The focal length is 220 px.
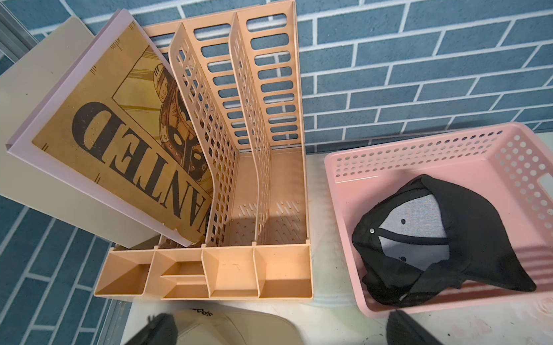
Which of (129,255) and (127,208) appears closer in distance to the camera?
(127,208)

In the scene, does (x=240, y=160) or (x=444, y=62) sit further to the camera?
(x=240, y=160)

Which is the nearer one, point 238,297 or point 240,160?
point 238,297

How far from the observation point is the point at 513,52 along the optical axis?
36.3cm

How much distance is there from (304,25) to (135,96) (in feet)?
0.824

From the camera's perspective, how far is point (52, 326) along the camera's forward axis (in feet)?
1.158

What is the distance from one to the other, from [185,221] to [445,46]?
18.77 inches

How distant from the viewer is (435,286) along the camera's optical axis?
0.916ft

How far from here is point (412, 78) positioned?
15.77 inches

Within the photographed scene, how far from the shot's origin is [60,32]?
31.9 centimetres

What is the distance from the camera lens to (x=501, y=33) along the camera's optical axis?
13.46 inches

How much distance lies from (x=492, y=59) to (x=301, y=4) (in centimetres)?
32.4

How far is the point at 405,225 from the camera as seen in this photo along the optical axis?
1.243ft

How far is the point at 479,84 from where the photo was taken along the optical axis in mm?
406

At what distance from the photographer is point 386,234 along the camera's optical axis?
0.369 metres

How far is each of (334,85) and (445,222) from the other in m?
0.292

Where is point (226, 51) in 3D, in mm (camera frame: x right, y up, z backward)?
(-80, 180, -374)

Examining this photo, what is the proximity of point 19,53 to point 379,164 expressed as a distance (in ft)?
1.978

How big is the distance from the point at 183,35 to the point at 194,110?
9.6cm

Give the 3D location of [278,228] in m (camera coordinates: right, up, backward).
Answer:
(0.004, -0.106, -0.435)

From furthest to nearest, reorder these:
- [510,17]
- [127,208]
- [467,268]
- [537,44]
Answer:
1. [537,44]
2. [510,17]
3. [467,268]
4. [127,208]

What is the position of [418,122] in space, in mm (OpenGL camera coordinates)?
(301, 98, -474)

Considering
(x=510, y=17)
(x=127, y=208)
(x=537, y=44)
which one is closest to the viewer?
(x=127, y=208)
